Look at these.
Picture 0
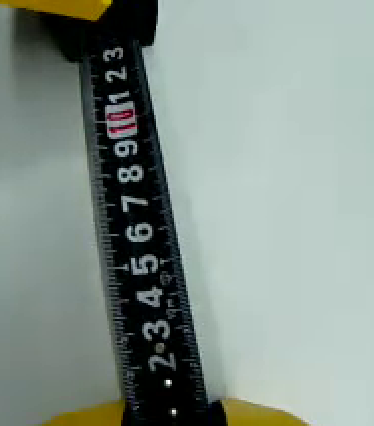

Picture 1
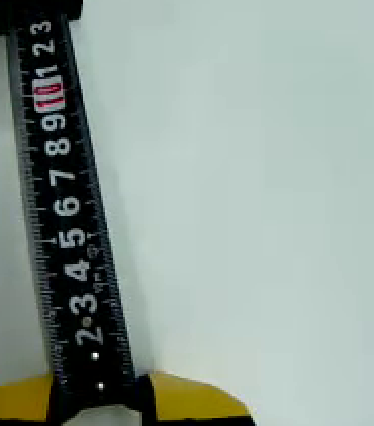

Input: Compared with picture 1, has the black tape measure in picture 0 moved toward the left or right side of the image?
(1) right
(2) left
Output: (1) right
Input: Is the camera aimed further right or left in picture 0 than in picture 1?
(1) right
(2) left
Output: (2) left
